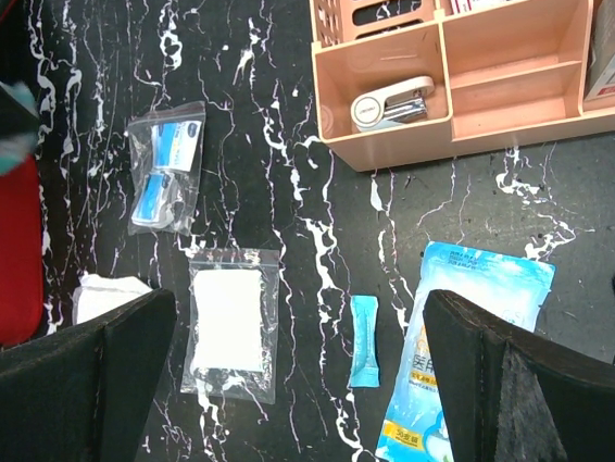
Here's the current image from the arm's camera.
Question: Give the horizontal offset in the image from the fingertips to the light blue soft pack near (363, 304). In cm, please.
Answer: right by 4.3 centimeters

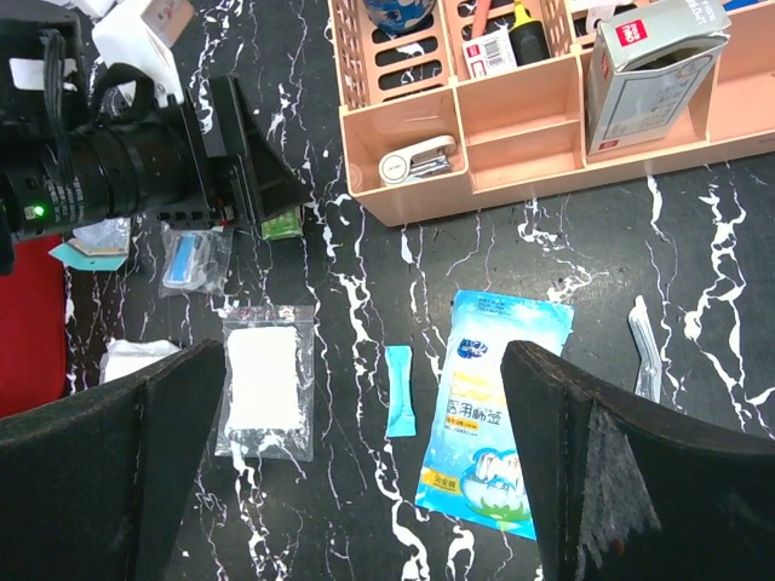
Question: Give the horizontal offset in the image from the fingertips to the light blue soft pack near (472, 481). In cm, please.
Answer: right by 7.3 centimeters

